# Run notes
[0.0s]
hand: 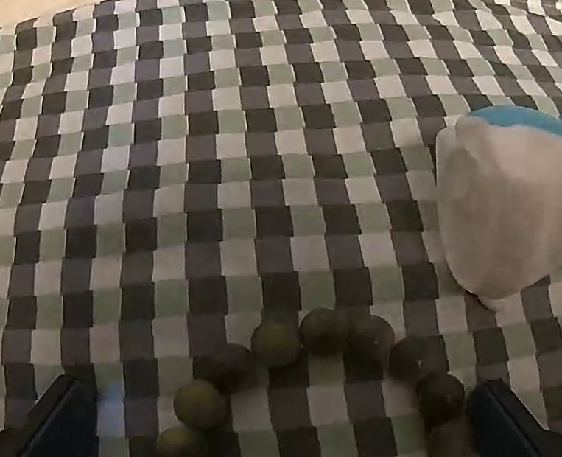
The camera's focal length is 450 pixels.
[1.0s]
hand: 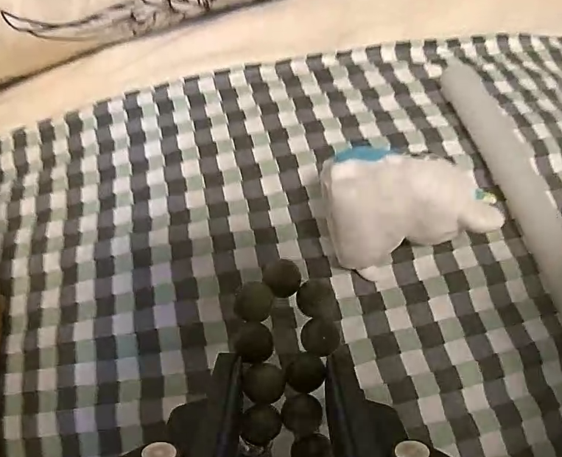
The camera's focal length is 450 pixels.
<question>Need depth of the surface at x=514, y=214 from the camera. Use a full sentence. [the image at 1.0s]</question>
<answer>The surface at x=514, y=214 appears at a camera distance of 7.7 inches.</answer>
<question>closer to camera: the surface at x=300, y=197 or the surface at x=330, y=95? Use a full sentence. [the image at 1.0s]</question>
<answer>Of the surface at x=300, y=197 and the surface at x=330, y=95, the one in front from the camera's view is the surface at x=300, y=197.</answer>
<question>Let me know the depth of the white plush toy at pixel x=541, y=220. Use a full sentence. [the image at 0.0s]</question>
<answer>The scene depth at the white plush toy at pixel x=541, y=220 is 3.4 inches.</answer>
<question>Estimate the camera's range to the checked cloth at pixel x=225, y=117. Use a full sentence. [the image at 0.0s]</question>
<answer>Looking through the camera, the checked cloth at pixel x=225, y=117 is about 5.8 inches away.</answer>
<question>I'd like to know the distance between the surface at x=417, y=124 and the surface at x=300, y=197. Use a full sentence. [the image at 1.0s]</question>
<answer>Measured in 3D, the distance from the surface at x=417, y=124 to the surface at x=300, y=197 is 3.0 inches.</answer>
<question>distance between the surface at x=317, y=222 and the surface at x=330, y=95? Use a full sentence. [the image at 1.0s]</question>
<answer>In the real scene, the surface at x=317, y=222 and the surface at x=330, y=95 are separated by 3.3 inches, point to point.</answer>
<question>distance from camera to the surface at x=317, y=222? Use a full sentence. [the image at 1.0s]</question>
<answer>As far as I can tell, the surface at x=317, y=222 is 8.1 inches from the camera.</answer>
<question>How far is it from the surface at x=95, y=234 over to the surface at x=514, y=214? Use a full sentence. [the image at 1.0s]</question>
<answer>The surface at x=95, y=234 and the surface at x=514, y=214 are 8.0 inches apart.</answer>
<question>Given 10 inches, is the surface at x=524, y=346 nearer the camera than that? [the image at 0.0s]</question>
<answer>yes</answer>
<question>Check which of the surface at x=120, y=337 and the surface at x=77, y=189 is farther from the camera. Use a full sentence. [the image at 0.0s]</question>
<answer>From the camera's viewpoint, the farther of the surface at x=120, y=337 and the surface at x=77, y=189 is the surface at x=77, y=189.</answer>
